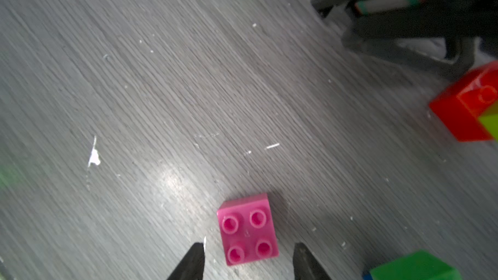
| fingertip approach distance the pink brick seen at x=247, y=228 | 11 mm |
| the green brick seen at x=418, y=279 L/R of the gripper | Right |
| the pink brick seen at x=247, y=228 lateral displacement from the gripper axis | Left by 5 mm |
| the pink brick seen at x=247, y=228 up/down from approach axis (gripper frame) | Up by 3 mm |
